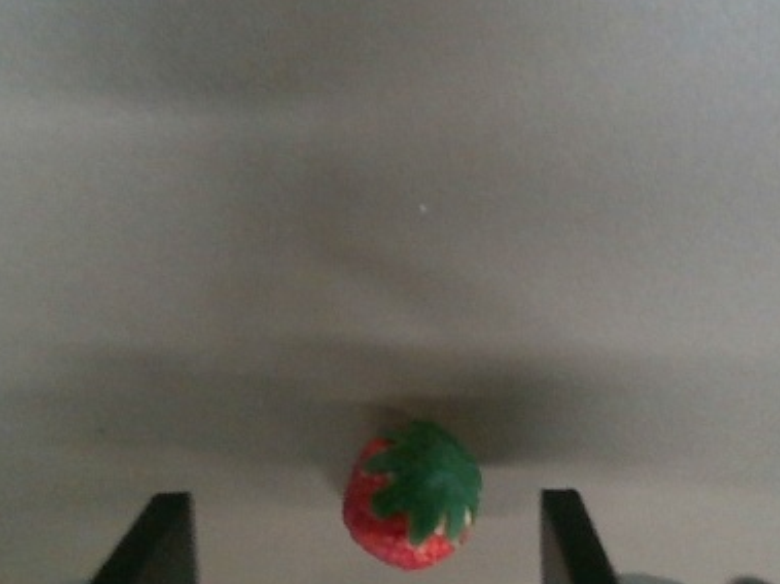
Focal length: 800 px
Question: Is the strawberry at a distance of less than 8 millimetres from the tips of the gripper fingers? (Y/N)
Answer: N

